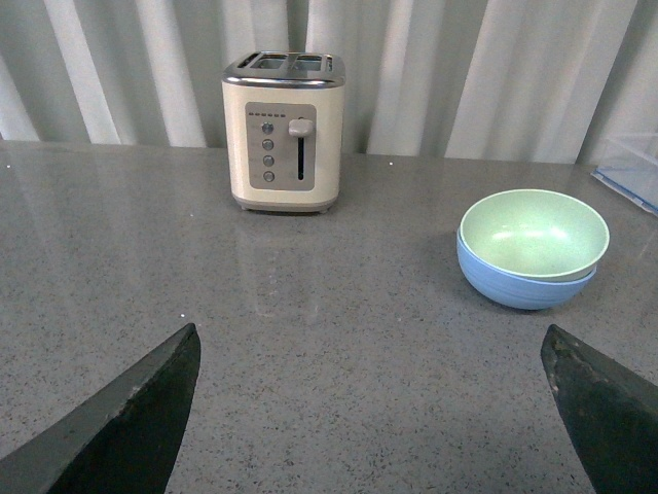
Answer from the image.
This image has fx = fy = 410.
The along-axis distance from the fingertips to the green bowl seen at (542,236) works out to 0.322 meters.
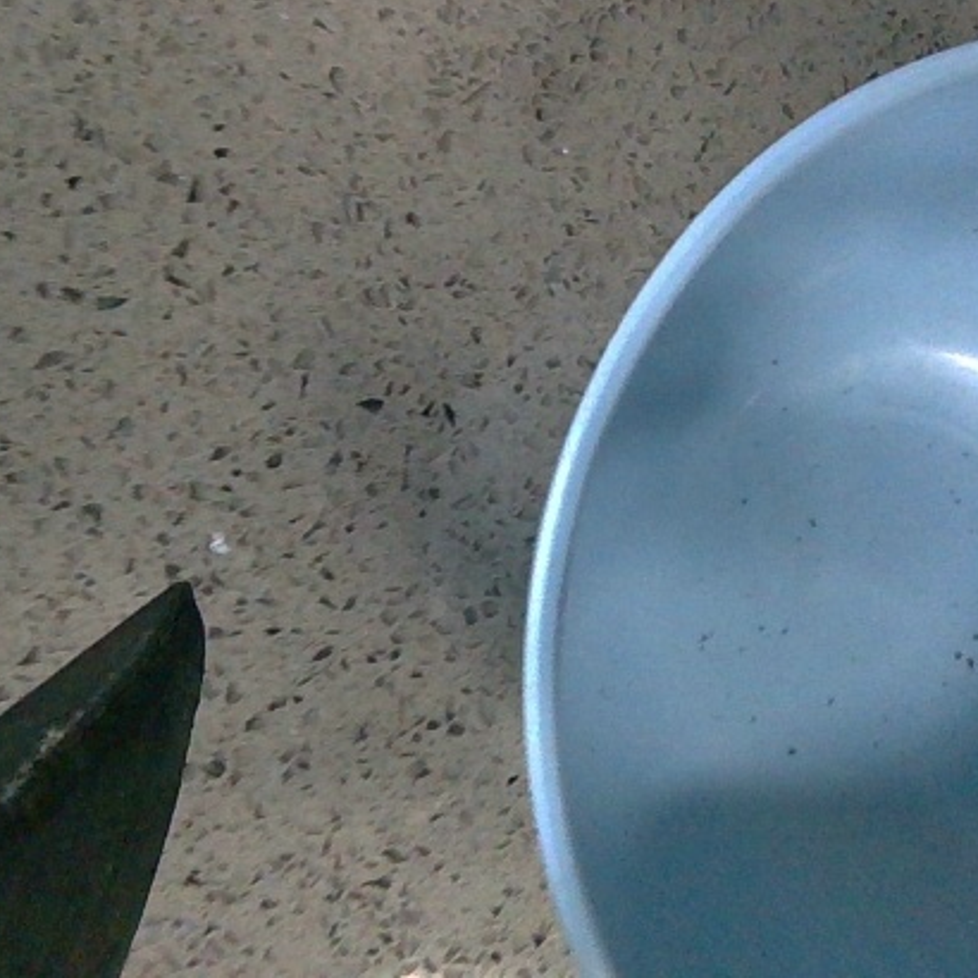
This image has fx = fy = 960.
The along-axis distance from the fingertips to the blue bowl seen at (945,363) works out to 0.054 meters.
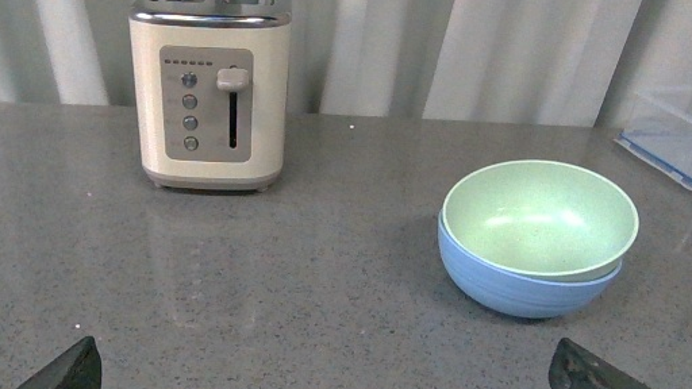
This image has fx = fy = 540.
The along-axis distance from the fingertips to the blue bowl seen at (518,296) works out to 0.227 meters.
